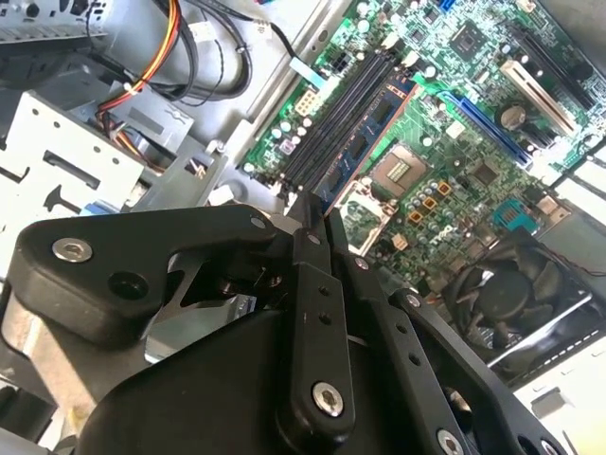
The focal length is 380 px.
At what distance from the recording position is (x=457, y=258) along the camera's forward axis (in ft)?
1.286

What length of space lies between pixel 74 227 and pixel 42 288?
15 mm

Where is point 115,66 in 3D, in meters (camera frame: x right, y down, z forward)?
(-0.136, -0.116, 0.269)

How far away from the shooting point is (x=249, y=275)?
0.360 ft

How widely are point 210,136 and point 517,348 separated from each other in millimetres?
301

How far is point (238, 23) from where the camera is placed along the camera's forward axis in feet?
0.962

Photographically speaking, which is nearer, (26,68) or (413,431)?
(413,431)

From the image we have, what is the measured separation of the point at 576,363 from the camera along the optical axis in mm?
244

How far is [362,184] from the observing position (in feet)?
1.144

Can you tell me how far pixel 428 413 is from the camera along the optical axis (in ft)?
0.221

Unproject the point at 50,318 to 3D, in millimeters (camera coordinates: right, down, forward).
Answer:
(-44, 16, 65)

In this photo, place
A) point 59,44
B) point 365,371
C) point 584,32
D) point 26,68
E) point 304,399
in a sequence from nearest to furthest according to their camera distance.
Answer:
1. point 304,399
2. point 365,371
3. point 26,68
4. point 59,44
5. point 584,32

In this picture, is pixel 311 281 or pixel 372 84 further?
pixel 372 84

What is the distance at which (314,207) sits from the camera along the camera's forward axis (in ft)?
0.483

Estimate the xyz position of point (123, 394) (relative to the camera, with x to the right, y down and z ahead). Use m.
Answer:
(-0.027, 0.025, 0.055)

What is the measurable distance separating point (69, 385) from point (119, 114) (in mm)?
262

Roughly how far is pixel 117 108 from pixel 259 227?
224 mm

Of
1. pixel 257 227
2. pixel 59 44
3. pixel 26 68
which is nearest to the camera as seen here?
pixel 257 227

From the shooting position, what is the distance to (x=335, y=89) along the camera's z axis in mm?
306

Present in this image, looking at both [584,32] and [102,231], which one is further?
[584,32]

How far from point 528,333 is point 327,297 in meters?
0.234

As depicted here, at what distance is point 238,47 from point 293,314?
0.270 meters

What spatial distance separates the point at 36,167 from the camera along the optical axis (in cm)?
19.1
